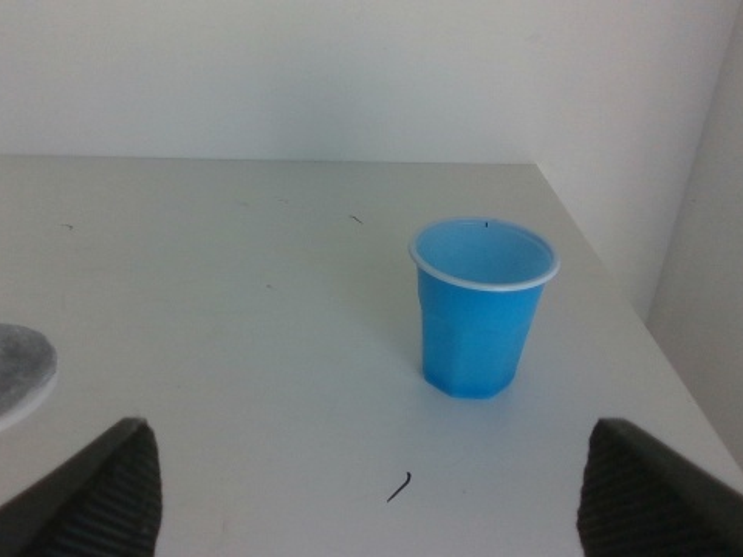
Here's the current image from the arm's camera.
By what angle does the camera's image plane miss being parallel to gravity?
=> ~31 deg.
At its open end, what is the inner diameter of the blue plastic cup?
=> ~0.062 m.
